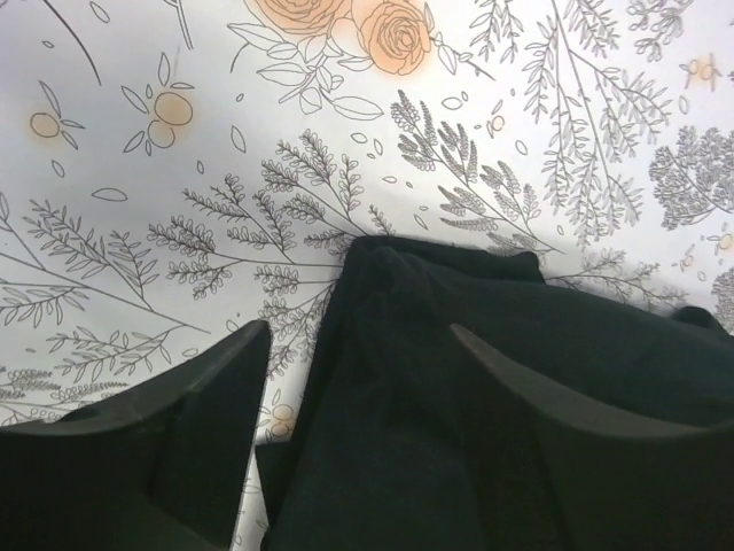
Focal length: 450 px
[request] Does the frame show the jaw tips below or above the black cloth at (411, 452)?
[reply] above
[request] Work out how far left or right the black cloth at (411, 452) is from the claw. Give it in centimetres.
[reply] right 2.6 centimetres
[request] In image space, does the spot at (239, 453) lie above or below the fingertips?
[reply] below
